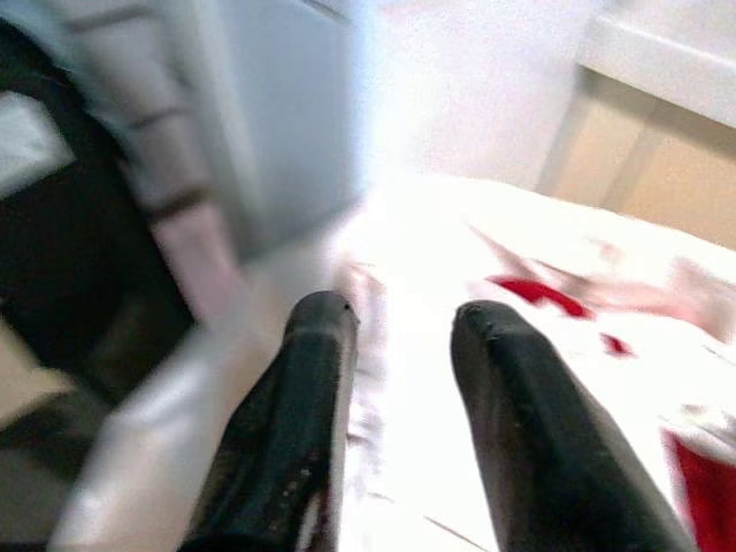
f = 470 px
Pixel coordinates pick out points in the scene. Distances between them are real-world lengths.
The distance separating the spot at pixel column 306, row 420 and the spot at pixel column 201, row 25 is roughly 27.7 cm.
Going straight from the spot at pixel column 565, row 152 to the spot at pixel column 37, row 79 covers 39.1 cm.
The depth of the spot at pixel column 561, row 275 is 26.3 cm.
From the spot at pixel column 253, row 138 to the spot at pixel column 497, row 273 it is 17.5 cm.
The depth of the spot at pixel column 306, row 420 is 6.0 cm.
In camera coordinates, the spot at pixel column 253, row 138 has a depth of 29.8 cm.
